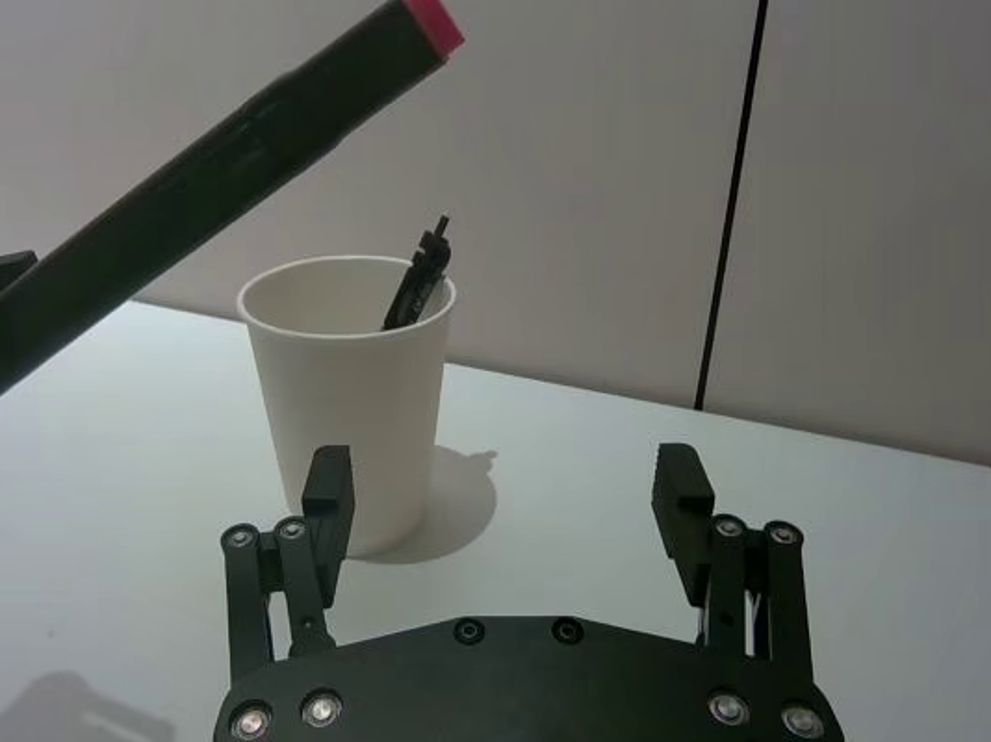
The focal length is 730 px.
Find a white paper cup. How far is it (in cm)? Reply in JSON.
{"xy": [346, 381], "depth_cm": 26.9}
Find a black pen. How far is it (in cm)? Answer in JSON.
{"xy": [431, 256], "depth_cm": 31.1}
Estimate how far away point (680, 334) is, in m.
0.428
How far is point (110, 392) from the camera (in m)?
0.446
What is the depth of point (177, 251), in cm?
12.9
